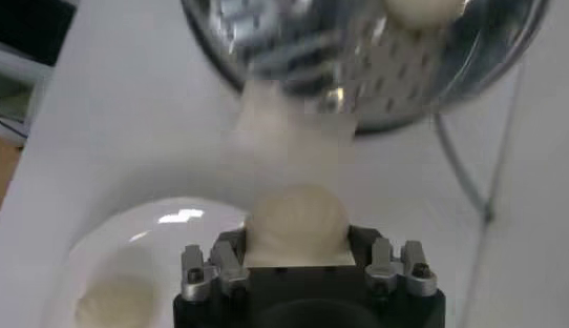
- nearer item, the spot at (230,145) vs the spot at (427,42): spot at (427,42)
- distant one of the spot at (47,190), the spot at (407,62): spot at (47,190)
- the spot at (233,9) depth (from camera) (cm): 30.2
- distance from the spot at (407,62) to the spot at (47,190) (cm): 42.6
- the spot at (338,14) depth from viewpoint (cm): 31.2
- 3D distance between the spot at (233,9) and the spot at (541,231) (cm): 42.9
